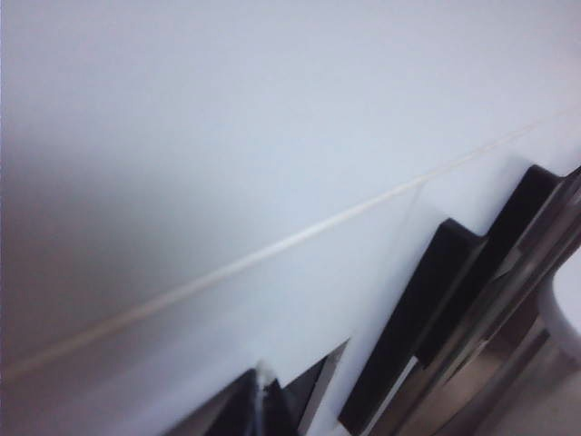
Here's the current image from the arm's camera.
**Which is at less depth: point x=322, y=174 or point x=403, y=168?**
Pretty sure it's point x=322, y=174.

**From where this photo was taken, how far away is point x=410, y=240, in centimetres? Roughly is fine.**
Close to 13 cm.

**How far from the camera would you say point x=433, y=229 is, in centimetres? Roughly is fine.**
It's 14 cm away.

**How far does point x=275, y=191 lie from the point of view of this shot, in centimetres? Roughly is fine.**
About 7 cm.

**Can you tell me which is farther away, point x=470, y=244 or point x=546, y=402?**
Point x=546, y=402 is deeper.

**Please give distance of point x=410, y=240 from point x=546, y=402. I need it in centimetres. Roughly is fine.**
Estimated: 67 cm.

